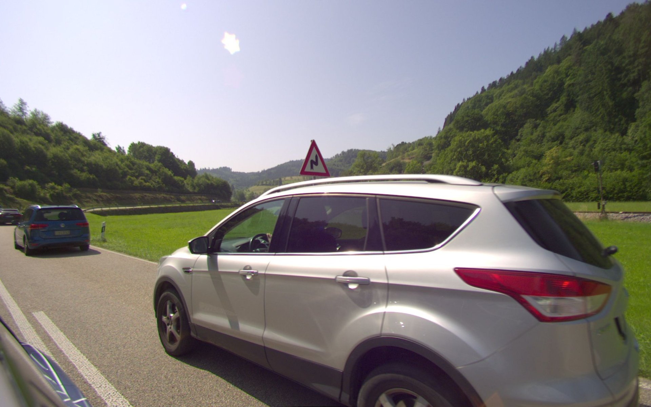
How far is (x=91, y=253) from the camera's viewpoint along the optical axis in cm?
1121

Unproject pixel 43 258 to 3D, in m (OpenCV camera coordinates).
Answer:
(-8.46, 1.66, 10.34)

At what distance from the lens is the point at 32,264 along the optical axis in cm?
924

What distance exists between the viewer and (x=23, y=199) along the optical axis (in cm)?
7420

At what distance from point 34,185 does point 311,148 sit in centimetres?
9565

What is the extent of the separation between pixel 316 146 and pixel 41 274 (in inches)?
275

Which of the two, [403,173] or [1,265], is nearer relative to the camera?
[403,173]

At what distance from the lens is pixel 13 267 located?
8988 millimetres

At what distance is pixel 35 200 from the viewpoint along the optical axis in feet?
254

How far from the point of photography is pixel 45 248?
31.9ft

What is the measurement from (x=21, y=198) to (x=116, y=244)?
81228 millimetres

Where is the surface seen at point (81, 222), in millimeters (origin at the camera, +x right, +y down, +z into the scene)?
(-7439, 605, 10553)

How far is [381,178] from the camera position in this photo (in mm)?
2143

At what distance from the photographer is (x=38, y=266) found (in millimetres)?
9177

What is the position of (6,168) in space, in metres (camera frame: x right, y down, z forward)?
(-74.15, -7.89, 79.86)

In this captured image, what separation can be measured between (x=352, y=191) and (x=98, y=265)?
30.4 ft

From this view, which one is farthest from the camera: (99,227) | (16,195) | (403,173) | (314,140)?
(16,195)

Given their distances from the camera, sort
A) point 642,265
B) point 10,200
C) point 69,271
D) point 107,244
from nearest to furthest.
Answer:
point 642,265
point 69,271
point 107,244
point 10,200

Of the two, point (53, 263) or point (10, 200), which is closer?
point (53, 263)

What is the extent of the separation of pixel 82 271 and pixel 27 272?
1.30 metres

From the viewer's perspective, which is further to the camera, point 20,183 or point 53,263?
point 20,183

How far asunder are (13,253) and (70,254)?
2.73m

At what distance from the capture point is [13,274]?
785 centimetres
